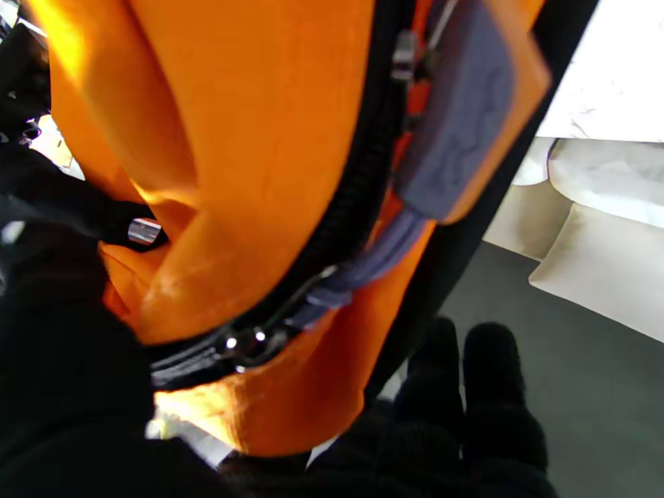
The camera's distance to the spot at pixel (x=537, y=360) comes out to 0.543 meters.
The spot at pixel (x=638, y=26) sits 0.265 meters from the camera.
The camera is separated from the spot at pixel (x=89, y=344) by 0.061 meters.
The 3D distance between the spot at pixel (x=638, y=26) and the spot at pixel (x=537, y=360) comes to 0.425 meters.
Measured from the camera, the closer of the spot at pixel (x=600, y=347) and the spot at pixel (x=532, y=280) is the spot at pixel (x=600, y=347).
